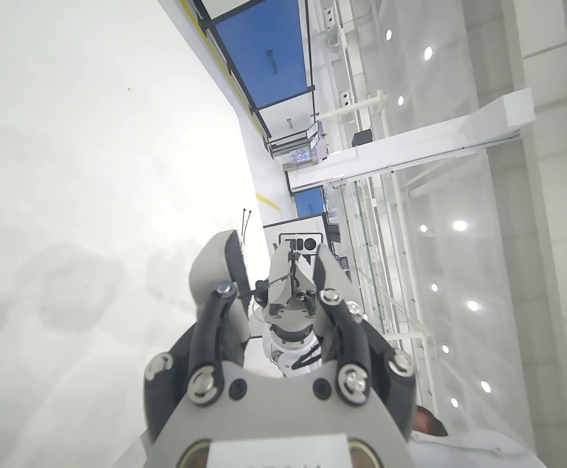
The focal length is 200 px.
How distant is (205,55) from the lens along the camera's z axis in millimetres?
1587

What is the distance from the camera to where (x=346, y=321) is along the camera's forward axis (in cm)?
7.9

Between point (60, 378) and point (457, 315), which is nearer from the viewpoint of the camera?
point (60, 378)

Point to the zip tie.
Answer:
[280,279]

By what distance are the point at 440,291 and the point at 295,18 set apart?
432.7 cm

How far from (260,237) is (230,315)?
0.495 m

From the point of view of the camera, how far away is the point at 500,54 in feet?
8.172

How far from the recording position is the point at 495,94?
2.604 meters

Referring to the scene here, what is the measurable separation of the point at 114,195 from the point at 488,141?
3759 mm

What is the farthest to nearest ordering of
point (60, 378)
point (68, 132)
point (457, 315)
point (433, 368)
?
1. point (433, 368)
2. point (457, 315)
3. point (68, 132)
4. point (60, 378)

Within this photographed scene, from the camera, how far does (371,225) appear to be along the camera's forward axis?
168.65 inches

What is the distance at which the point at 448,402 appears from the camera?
11.992 feet

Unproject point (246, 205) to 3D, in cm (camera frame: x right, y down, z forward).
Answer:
(-9.0, -9.4, 53.9)

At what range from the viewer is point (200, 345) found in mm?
71

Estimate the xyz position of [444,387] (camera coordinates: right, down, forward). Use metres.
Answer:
(3.113, 2.749, 3.696)

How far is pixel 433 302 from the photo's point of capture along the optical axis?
12.123 ft

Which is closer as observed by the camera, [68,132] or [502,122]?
[68,132]

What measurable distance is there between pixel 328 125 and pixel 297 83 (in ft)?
7.201
